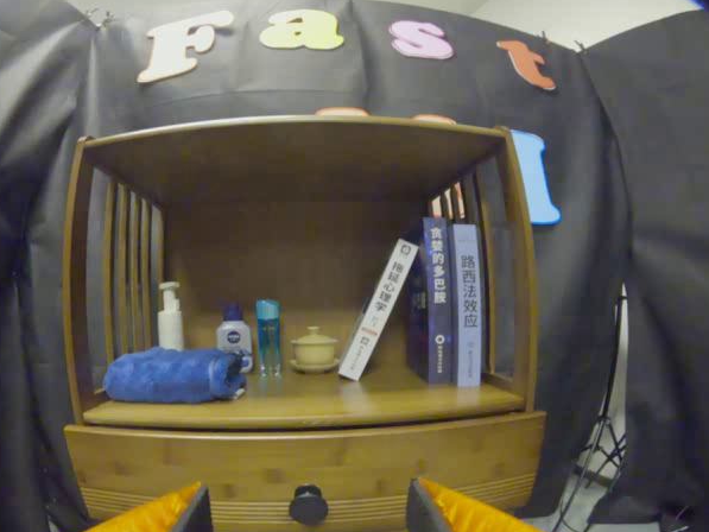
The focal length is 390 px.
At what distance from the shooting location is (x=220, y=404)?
413 millimetres

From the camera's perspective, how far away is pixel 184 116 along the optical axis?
822 millimetres

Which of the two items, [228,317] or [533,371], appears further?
[228,317]

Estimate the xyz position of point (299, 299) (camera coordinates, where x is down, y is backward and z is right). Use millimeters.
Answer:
(72, -731, -103)

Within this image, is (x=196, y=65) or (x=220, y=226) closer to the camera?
(x=220, y=226)

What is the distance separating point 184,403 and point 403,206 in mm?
587

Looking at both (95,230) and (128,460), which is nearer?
(128,460)

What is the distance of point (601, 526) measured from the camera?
0.87 metres

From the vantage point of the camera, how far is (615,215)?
0.96 m

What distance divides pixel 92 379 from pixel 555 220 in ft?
3.37

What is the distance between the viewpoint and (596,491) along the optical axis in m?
1.03

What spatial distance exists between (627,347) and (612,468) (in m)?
0.56

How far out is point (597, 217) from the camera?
0.92 meters

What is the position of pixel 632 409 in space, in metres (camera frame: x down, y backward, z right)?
(0.435, -0.899, 0.883)

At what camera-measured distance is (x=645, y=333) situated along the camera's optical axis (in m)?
0.93

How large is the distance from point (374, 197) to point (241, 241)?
275mm

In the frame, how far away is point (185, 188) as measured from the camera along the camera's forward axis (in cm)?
60.7

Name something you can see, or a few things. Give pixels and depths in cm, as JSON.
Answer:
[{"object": "bamboo-look cabinet", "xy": [521, 290], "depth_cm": 43.8}, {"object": "round black knob", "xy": [308, 505], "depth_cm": 30.0}, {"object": "tabletop", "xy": [316, 401], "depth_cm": 43.6}, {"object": "white pump bottle", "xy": [170, 316], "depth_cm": 59.3}]
